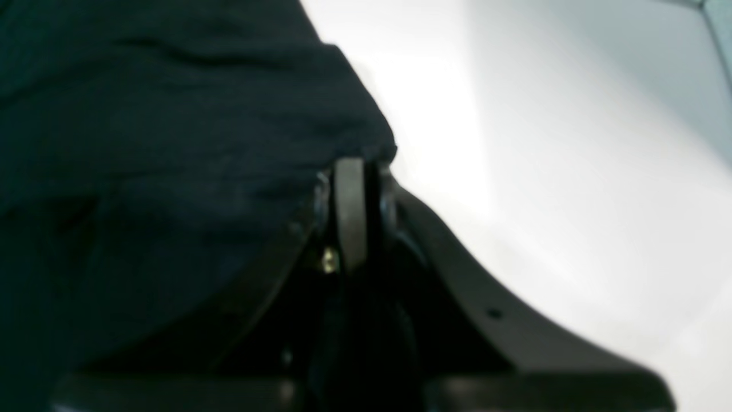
Question: Would you say pixel (537, 148) sits under 290 millimeters away from the camera?
Answer: Yes

Question: Length of the straight line joining pixel (709, 371) and pixel (551, 71) (mm)?
Answer: 131 millimeters

Question: In this picture, how far from the camera is pixel (577, 56) (mm)?
Answer: 138 millimeters

Question: Checking: how far is pixel (594, 42) from my camera right now (mm)?
Answer: 139 millimeters

